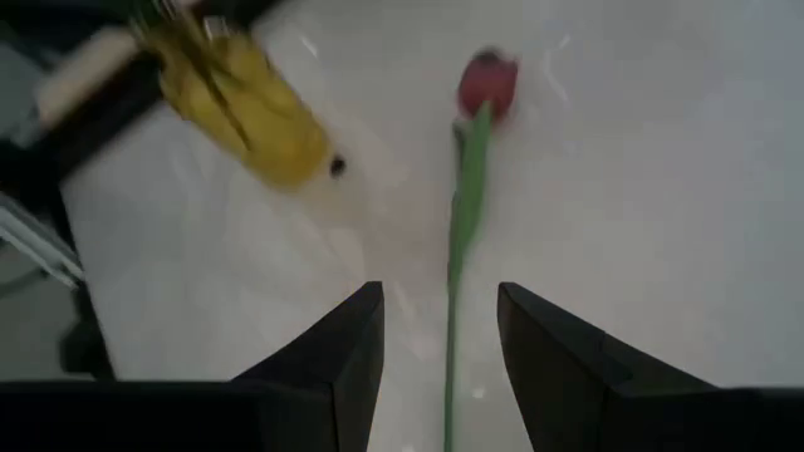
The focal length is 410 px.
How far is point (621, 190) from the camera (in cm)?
23.2
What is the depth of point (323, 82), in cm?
33.6
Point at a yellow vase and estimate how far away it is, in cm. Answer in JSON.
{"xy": [249, 112], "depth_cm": 24.5}
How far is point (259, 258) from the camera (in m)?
0.292
